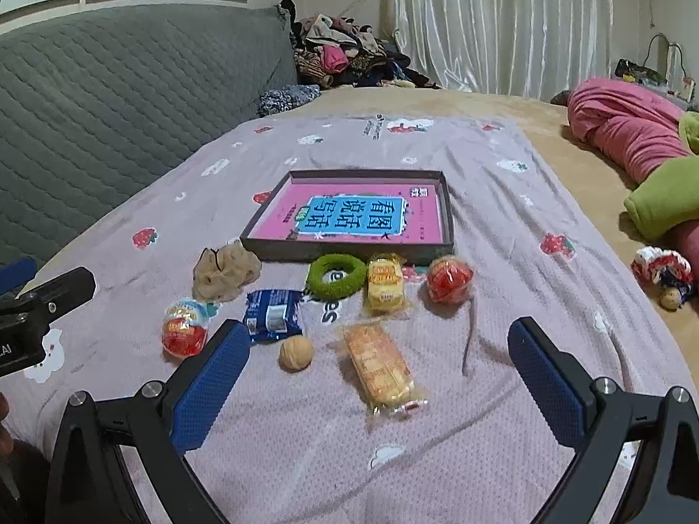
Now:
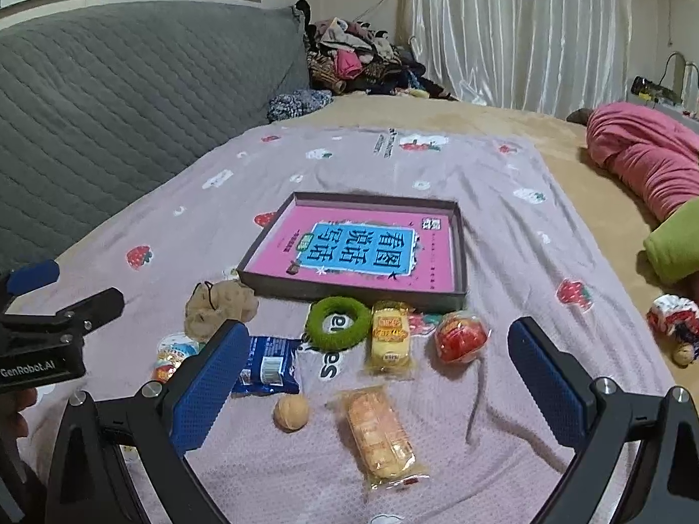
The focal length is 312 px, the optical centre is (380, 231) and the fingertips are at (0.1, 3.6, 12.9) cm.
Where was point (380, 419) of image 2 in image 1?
[379, 348]
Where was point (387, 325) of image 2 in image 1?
[381, 272]
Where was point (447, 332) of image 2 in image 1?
[437, 272]
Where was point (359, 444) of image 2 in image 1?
[361, 372]
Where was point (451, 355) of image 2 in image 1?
[441, 292]
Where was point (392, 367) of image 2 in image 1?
[387, 308]
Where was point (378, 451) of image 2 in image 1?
[378, 377]
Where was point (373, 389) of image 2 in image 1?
[371, 324]
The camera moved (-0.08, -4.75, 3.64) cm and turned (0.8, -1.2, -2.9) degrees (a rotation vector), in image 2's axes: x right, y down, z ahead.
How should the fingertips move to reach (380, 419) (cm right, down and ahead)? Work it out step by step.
In image 1: (379, 348)
Lens distortion: too large to triangulate
Depth by eye ≈ 21.9 cm
Right of the camera ≈ 0.0 cm
Down from the camera ≈ 15.2 cm
Offset = (right, down, depth) − fingertips = (0.0, 15.2, 21.9) − (0.1, 3.6, 12.9) = (-0.1, 11.6, 9.0) cm
Between the fingers? no
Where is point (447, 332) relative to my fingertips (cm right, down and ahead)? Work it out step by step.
In image 1: (437, 272)
Lens distortion: too large to triangulate
Depth by eye ≈ 28.5 cm
Right of the camera ≈ 6.5 cm
Down from the camera ≈ 9.8 cm
Offset = (right, down, depth) − fingertips = (6.5, 9.8, 28.5) − (0.1, 3.6, 12.9) = (6.4, 6.2, 15.6) cm
Between the fingers? no
